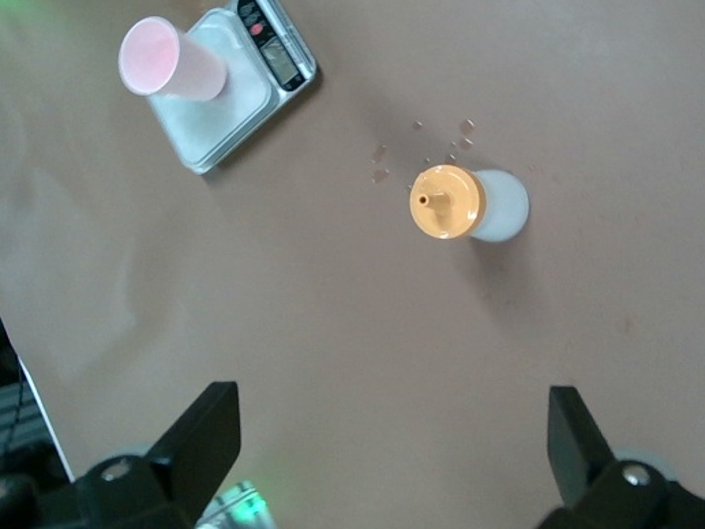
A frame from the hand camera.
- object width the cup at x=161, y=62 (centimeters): 7
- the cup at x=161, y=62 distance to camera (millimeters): 525
